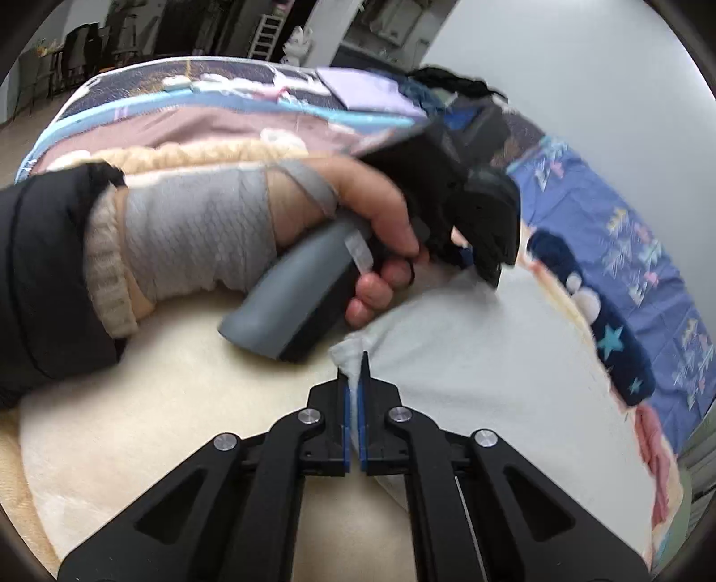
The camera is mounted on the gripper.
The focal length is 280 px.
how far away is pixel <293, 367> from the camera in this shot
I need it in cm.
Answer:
approx. 12.1 centimeters
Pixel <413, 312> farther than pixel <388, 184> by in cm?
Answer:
approx. 3.3 centimeters
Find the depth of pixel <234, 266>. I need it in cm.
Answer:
approx. 11.9 centimeters
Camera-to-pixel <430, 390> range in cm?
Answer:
approx. 12.8 centimeters
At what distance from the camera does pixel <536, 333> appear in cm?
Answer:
approx. 20.4 centimeters
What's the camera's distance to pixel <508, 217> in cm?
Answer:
approx. 14.0 centimeters
